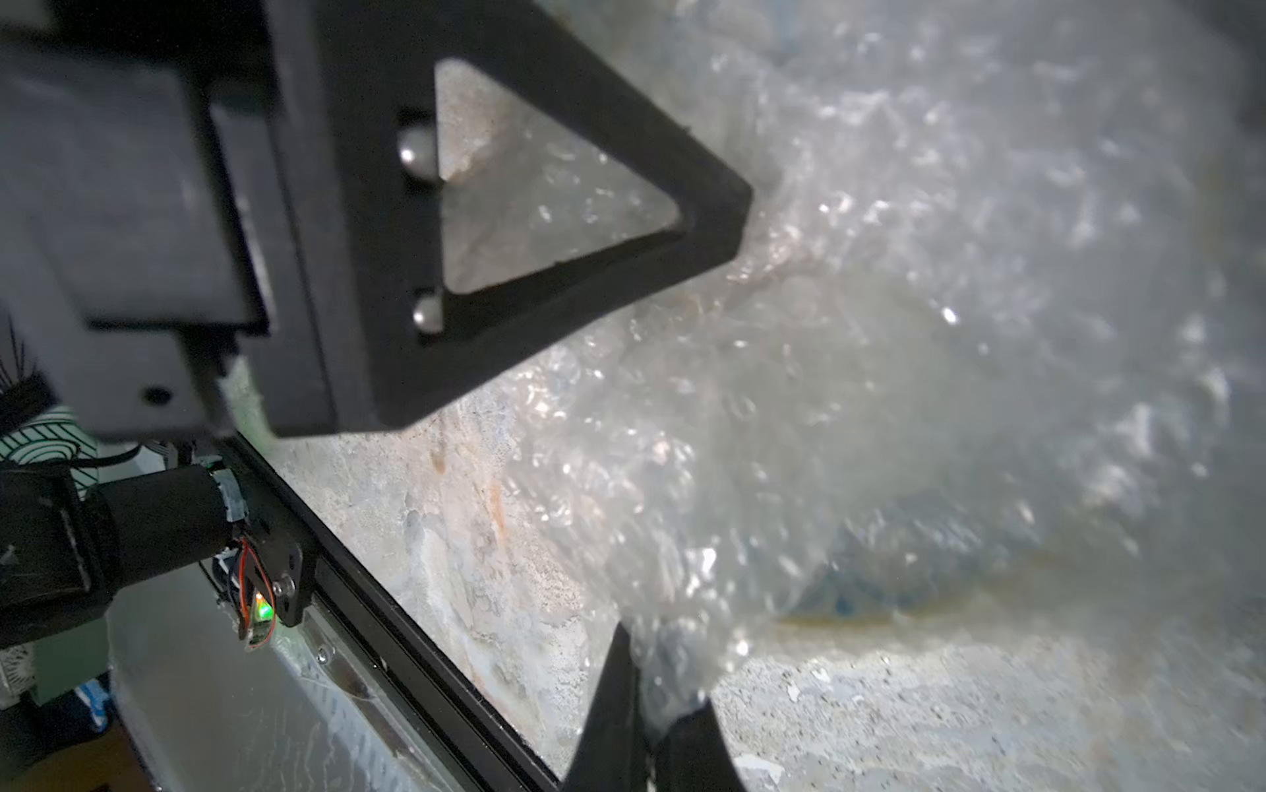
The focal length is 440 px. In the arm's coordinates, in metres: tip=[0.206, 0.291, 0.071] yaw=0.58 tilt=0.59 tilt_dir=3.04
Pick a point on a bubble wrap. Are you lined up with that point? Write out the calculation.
Bubble wrap: at (986, 325)
Going straight down, the gripper lands at: (730, 531)
Error right in the picture ≈ 0.065 m
Error up in the picture ≈ 0.065 m
Picture right, in the arm's axes = (cos(yaw), sin(yaw)) = (cos(0.58), sin(0.58)) = (0.836, 0.548)
Picture up, in the arm's axes = (-sin(yaw), cos(yaw)) = (-0.548, 0.836)
Move = error right × picture right + error up × picture up = 0.065 × (0.836, 0.548) + 0.065 × (-0.548, 0.836) = (0.019, 0.090) m
Goal = tip + move = (0.206, 0.291) + (0.019, 0.090) = (0.225, 0.381) m
Length of the move = √(0.019² + 0.090²) = 0.092 m
Lined up (within 0.02 m)? 0.092 ≥ 0.02, so no
